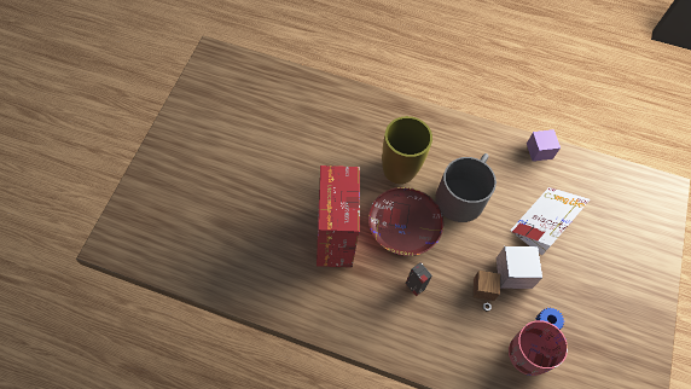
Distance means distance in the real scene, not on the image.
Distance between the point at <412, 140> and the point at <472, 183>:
142 mm
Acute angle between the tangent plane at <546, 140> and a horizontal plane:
0°
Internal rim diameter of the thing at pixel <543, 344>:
72 mm
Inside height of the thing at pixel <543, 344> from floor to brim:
61 mm
